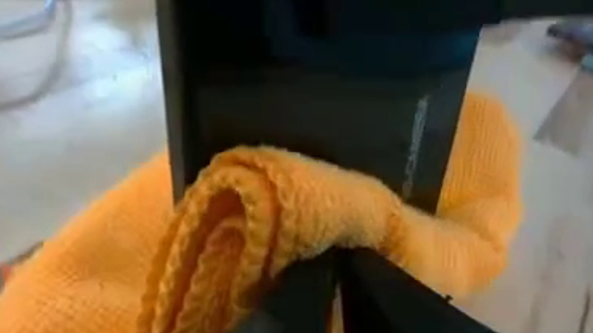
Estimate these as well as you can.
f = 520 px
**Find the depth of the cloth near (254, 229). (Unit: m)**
Approximately 0.085 m

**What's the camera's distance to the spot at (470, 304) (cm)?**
Approximately 15.0 cm

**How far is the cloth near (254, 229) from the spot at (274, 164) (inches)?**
Approximately 0.5 in

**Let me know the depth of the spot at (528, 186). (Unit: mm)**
Approximately 209 mm

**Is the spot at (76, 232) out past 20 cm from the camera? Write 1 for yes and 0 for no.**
0

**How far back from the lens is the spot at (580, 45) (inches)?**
Approximately 13.5 in

